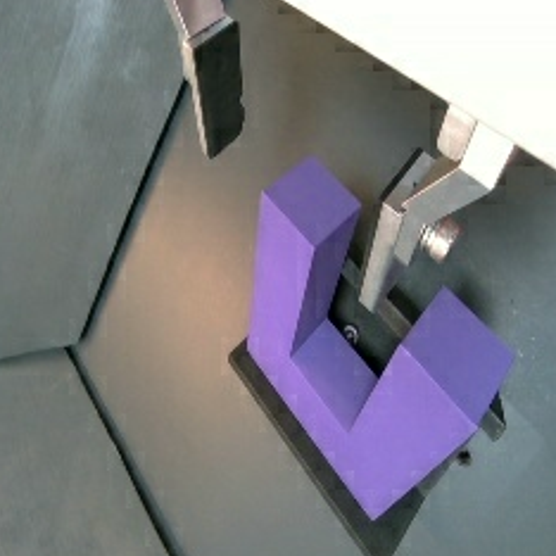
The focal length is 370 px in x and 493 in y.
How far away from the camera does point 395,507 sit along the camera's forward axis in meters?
0.198

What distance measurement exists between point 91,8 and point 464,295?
0.287 meters

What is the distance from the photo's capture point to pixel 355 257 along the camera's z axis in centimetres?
22.2

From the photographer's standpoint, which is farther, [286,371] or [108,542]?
[108,542]

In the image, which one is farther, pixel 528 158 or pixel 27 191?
pixel 27 191

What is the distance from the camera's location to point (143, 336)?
315 millimetres

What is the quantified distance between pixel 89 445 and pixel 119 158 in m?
0.190

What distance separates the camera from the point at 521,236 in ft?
0.620

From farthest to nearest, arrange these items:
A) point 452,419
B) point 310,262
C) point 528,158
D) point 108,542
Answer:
point 108,542, point 528,158, point 310,262, point 452,419

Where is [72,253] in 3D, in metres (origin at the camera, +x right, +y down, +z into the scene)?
(-0.179, -0.016, 0.318)

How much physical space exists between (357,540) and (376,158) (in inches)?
6.31

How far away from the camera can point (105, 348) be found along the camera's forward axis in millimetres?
338

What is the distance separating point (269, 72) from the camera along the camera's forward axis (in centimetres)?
25.9

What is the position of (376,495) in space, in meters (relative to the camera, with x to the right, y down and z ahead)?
(0.048, 0.079, 0.179)

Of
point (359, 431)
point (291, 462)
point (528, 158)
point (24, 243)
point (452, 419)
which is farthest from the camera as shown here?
point (24, 243)

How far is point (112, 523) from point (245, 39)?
303 millimetres

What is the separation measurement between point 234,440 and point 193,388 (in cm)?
4.6

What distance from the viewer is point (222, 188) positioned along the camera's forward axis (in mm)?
277

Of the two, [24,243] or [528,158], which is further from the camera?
[24,243]

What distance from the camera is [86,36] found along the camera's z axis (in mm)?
268

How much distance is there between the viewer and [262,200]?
15.4 centimetres

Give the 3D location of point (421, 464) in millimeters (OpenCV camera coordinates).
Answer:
(56, 54, 143)
